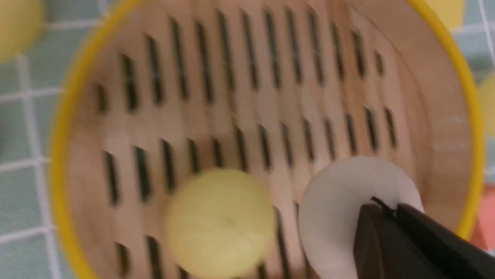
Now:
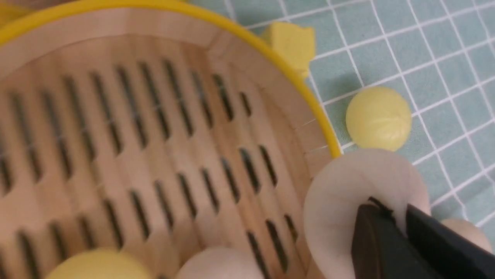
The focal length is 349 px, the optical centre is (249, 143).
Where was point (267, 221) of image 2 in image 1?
hidden
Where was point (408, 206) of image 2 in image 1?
on the gripper
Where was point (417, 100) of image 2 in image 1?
out of view
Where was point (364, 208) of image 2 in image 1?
on the gripper
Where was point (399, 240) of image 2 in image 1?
on the gripper
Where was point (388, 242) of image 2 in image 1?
on the gripper
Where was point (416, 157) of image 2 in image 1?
out of view
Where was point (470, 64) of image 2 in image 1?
out of view
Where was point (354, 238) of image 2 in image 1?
on the gripper
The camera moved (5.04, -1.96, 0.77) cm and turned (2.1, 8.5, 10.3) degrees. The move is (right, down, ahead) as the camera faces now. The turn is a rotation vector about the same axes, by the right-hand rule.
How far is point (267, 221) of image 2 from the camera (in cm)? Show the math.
In image 1: hidden, so can't triangulate
Depth by eye: about 22.2 cm
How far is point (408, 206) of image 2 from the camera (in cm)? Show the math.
In image 1: it moves with the camera, so can't triangulate
Depth by eye: about 10.8 cm
